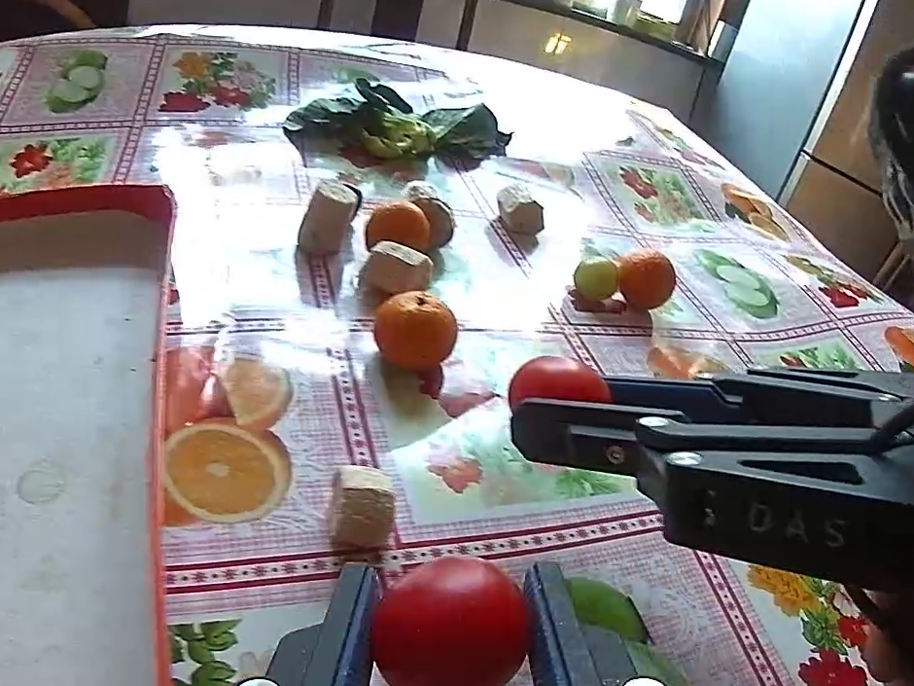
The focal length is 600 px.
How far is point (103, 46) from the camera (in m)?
0.38
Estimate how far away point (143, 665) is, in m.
0.14
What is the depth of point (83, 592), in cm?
15.0
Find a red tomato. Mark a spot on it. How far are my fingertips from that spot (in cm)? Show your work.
Where the fingertips would meet: at (447, 581), depth ≈ 13.1 cm
Red tomato: at (450, 631), depth ≈ 10.0 cm
Forward = object depth - fingertip depth = 10.0 - 13.1 = -3.1 cm
Right of the fingertips ≈ 0.1 cm
Down from the fingertips ≈ 0.1 cm
Distance = √(forward² + right² + down²) = √((-3.1)² + 0.1² + 0.1²) = 3.1 cm
